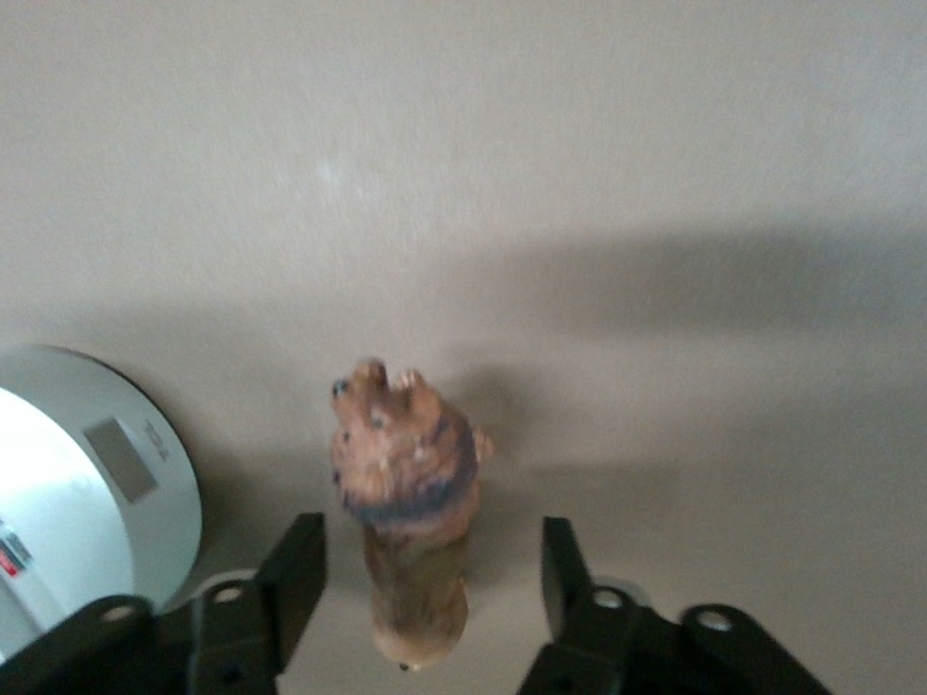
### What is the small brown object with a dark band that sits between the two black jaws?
It looks like a small animal figurine.

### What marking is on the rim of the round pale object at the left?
A grey rectangle

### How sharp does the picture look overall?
Soft and slightly blurry

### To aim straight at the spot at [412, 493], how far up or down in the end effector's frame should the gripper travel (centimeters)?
up by 3.6 cm

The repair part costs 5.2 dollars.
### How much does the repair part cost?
The repair part costs 5.2 dollars.

